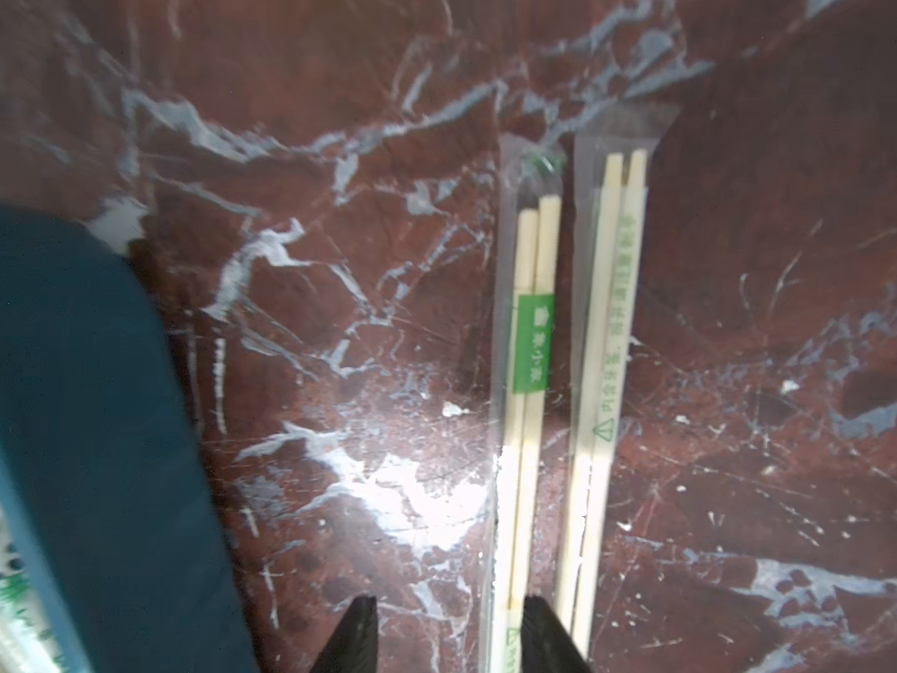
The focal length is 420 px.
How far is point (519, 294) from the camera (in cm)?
11.7
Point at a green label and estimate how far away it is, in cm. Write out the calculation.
Position in the image: (536, 307)
Edge pixels: (529, 392), (537, 295)
Size in the image = √((537 - 529)² + (392 - 295)²) = 97 px
Physical size ≈ 2.6 cm
Depth = focal length · physical size / size in the image = 420 · 2.6 / 97 = 11.3 cm
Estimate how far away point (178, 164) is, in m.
0.12
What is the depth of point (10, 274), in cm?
8.9
